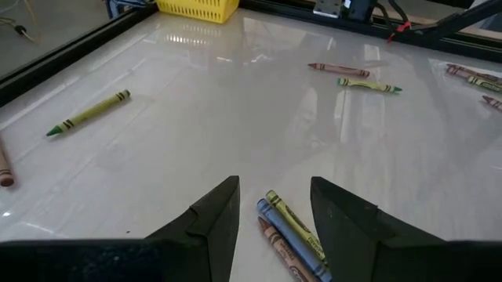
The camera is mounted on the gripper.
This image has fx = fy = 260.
To slide the pale crayon at <343, 81> to the horizontal centre of the photo, which way should it move, left or right?
Answer:
left
If a torch held at the camera lights two identical objects, which ends up lit more weakly, the blue crayon at <314, 265> or the yellow-green crayon at <122, 95>?
Answer:
the yellow-green crayon
To come at the pale crayon at <343, 81> from its side facing the gripper, should you approach it from its left or right, in the camera's view?
Answer:
left
If the image were displayed upside down on a monitor, which of the yellow-green crayon at <122, 95> or the blue crayon at <314, 265> would a viewer see further down the screen?
Answer:
the yellow-green crayon
Which half of the frame is the worse place to drop a tool that must not touch the yellow-green crayon at <122, 95>, left or right?
Answer:
left
A hand sweeping in sideways from the left side of the frame would come level with which one first, the reddish-brown crayon at <323, 66> or the yellow-green crayon at <122, 95>?
Answer:
the yellow-green crayon
